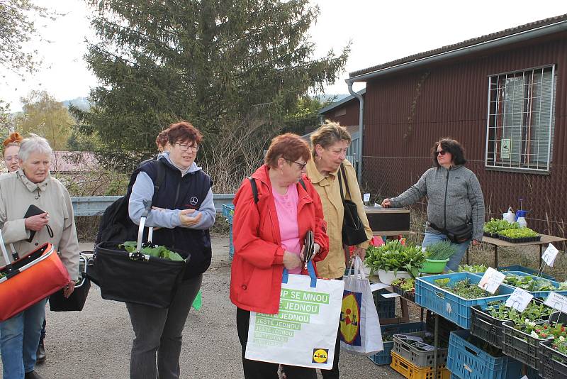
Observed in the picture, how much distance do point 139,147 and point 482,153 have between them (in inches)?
405

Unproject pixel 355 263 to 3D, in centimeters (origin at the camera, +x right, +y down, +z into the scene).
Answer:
(53, 55, 366)

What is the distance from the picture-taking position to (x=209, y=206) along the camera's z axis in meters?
3.31

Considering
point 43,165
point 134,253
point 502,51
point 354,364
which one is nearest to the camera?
point 134,253

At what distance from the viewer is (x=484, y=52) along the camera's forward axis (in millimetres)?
10328

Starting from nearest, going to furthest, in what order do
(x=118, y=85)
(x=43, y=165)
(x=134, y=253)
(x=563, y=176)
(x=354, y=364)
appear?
(x=134, y=253), (x=43, y=165), (x=354, y=364), (x=563, y=176), (x=118, y=85)

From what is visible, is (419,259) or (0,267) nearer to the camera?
(0,267)

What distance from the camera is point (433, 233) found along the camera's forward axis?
5402 mm

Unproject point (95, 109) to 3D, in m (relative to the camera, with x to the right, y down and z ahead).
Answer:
(-6.18, -2.62, 16.17)

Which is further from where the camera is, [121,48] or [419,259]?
[121,48]

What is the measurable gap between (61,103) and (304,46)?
4753cm

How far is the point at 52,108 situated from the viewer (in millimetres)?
54688

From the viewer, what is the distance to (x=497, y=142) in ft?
34.0

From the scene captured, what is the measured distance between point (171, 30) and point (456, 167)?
13.1m

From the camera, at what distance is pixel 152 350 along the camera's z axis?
9.96 ft

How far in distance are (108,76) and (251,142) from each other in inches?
193

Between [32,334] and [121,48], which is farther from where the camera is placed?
[121,48]

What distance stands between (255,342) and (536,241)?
16.0ft

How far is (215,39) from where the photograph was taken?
16312 millimetres

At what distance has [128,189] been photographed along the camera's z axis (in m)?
3.18

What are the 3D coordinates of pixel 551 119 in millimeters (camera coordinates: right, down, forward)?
(4852, -1263, 8914)

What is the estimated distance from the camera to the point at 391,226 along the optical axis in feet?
19.2

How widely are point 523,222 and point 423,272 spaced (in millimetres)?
3079
